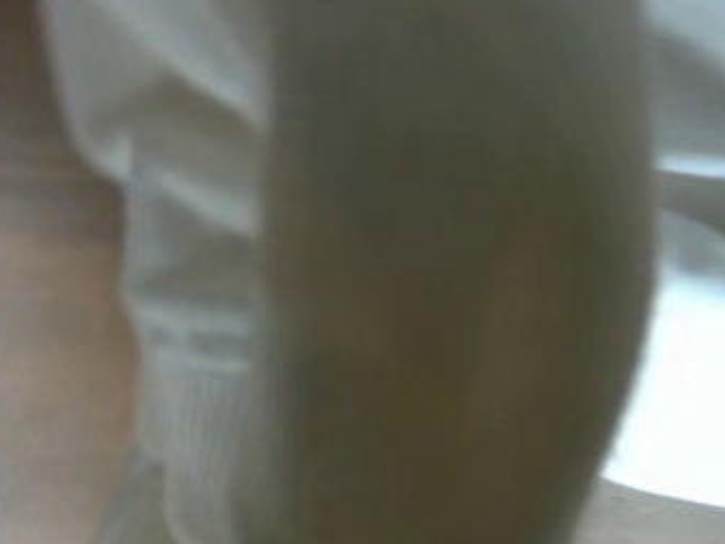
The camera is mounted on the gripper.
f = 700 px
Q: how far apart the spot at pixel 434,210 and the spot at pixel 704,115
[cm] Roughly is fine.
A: roughly 9 cm
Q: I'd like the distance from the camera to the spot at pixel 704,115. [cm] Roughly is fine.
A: roughly 20 cm
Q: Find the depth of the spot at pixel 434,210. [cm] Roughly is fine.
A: roughly 20 cm
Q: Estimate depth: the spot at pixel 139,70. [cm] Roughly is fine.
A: roughly 20 cm
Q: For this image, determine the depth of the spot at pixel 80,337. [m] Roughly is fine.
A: roughly 0.25 m
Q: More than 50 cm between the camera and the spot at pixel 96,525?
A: no
